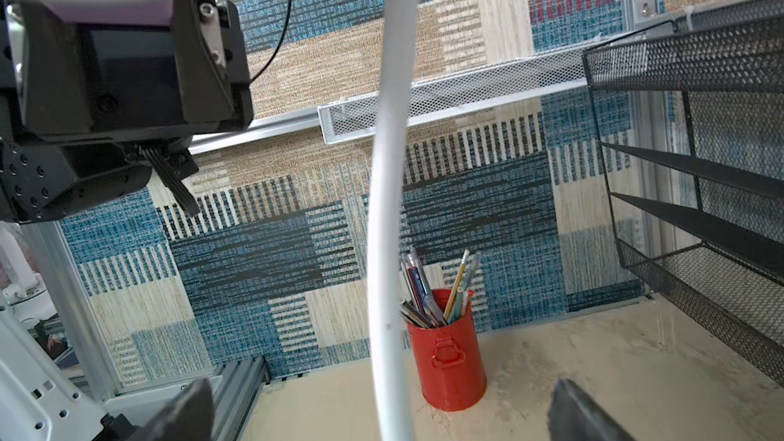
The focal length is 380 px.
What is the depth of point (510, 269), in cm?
67.5
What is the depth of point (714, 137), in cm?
49.4
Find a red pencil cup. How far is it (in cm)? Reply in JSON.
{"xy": [447, 346], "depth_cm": 47.8}
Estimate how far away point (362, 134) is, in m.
0.540
